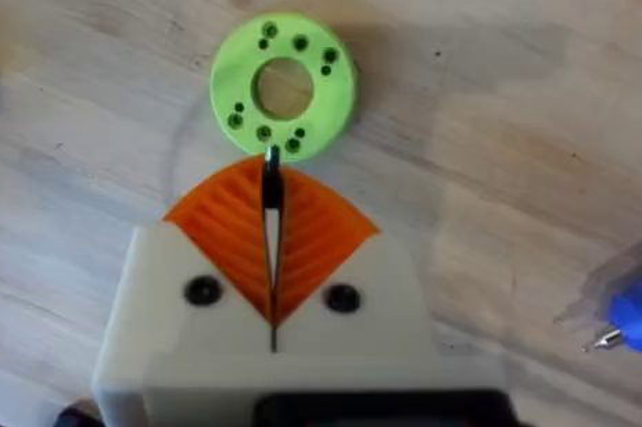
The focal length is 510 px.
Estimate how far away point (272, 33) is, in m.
0.305
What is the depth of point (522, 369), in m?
0.346
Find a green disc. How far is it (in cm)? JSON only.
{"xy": [279, 35], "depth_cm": 29.7}
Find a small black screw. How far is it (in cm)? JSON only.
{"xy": [203, 291], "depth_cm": 12.1}
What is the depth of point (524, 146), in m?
0.315
